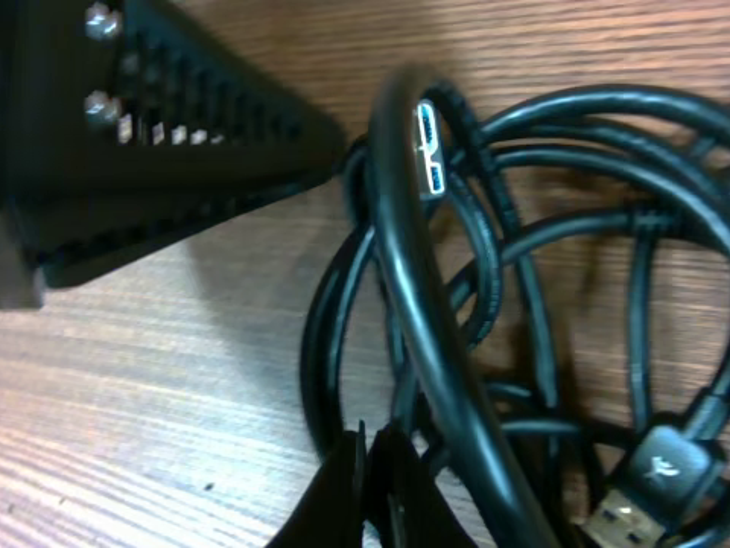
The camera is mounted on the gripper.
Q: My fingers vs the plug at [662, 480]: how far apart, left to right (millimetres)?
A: 66 mm to the right
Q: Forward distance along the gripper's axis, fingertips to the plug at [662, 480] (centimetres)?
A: approximately 1.1 cm
